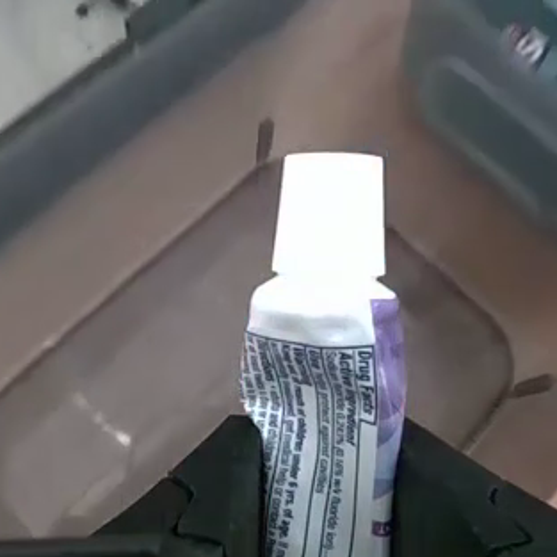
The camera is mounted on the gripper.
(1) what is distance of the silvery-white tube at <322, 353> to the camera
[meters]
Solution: 0.085
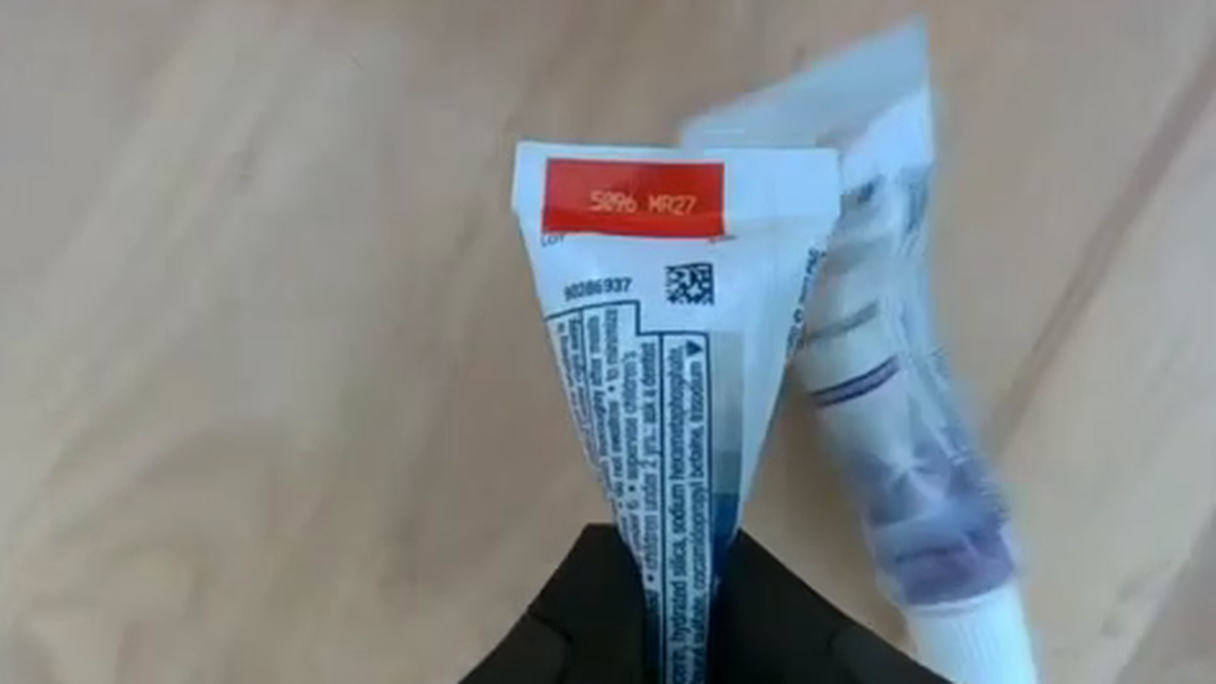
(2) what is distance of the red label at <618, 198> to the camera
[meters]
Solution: 0.085
